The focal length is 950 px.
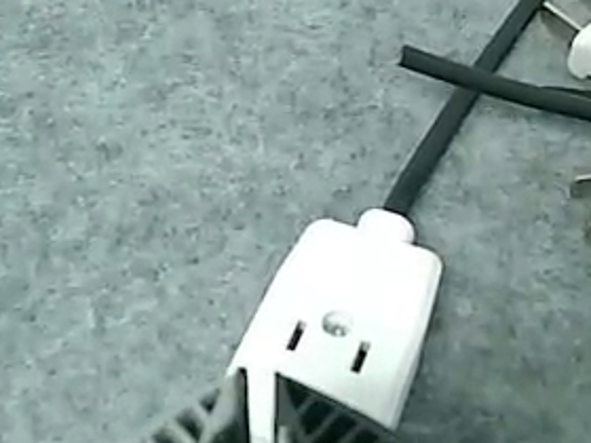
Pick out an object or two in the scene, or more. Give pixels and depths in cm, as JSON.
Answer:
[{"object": "white outlet socket", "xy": [340, 319], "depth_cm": 17.1}]

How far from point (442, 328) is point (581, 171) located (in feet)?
0.166

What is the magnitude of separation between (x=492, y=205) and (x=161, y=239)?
0.237 feet

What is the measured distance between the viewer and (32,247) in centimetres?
20.5

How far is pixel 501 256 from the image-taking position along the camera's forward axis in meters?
0.199

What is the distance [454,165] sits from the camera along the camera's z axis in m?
0.212

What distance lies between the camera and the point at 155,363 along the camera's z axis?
0.190 metres

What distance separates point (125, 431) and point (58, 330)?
2.7 centimetres

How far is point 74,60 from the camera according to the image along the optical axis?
0.763 feet

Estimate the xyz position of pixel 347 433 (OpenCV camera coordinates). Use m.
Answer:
(0.006, 0.026, 0.114)

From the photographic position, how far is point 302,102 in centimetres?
22.3

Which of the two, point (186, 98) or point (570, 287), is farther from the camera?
point (186, 98)

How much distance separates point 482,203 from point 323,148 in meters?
0.038

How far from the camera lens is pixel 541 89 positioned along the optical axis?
0.214m

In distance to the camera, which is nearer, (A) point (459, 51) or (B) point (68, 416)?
(B) point (68, 416)

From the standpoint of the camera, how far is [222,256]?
0.665 ft

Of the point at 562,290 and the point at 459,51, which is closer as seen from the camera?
the point at 562,290

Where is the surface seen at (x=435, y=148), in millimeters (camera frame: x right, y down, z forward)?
(31, -16, 210)
